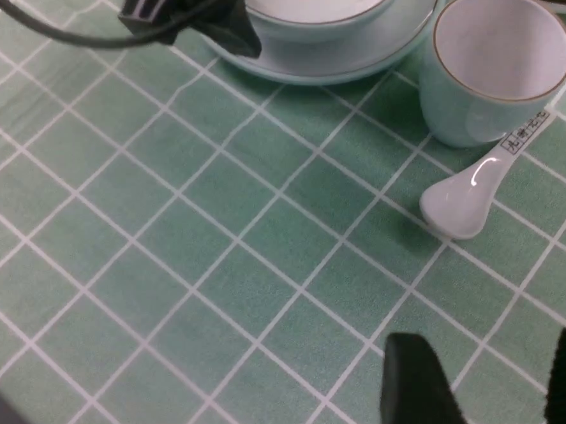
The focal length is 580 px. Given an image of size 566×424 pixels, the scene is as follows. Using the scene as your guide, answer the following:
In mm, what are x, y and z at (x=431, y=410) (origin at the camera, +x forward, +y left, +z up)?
(83, -21, -29)

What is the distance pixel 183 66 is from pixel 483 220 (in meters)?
0.217

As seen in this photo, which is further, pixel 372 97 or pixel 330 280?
pixel 372 97

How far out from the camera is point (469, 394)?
12.30 inches

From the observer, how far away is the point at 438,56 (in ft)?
0.997

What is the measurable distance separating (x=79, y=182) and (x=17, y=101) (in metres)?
0.074

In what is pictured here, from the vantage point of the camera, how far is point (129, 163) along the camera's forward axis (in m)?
0.363

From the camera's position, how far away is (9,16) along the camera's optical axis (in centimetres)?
40.6

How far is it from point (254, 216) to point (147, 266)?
70mm

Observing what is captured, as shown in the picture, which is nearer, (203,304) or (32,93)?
(203,304)

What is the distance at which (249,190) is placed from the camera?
1.169ft

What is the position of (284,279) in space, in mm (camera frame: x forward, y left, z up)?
(335, -1, -39)

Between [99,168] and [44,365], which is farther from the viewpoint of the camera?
[99,168]

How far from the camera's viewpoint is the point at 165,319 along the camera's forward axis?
32.6 centimetres

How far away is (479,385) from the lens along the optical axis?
0.314m

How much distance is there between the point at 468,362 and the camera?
0.319 meters

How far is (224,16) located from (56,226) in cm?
15.9

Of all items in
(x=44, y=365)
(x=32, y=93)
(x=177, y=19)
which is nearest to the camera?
(x=177, y=19)

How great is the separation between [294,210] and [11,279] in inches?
6.66

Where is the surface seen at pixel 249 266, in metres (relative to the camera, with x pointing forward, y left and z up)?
(0.338, 0.020, -0.032)

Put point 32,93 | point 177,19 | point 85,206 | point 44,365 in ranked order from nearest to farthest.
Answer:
1. point 177,19
2. point 44,365
3. point 85,206
4. point 32,93

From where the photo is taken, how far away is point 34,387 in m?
0.311

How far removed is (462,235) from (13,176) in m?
0.271
